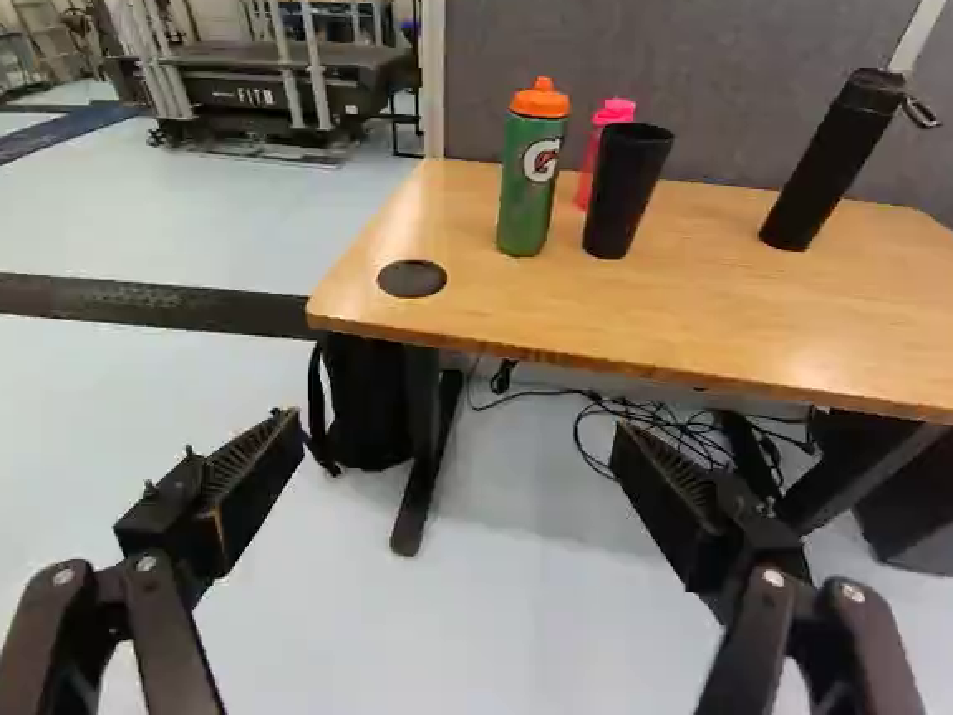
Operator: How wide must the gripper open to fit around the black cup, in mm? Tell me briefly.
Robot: That'd be about 75 millimetres.
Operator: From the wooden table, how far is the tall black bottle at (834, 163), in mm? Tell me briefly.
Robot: roughly 277 millimetres
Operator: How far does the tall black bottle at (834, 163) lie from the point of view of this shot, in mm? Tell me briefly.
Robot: Maybe 541 millimetres.
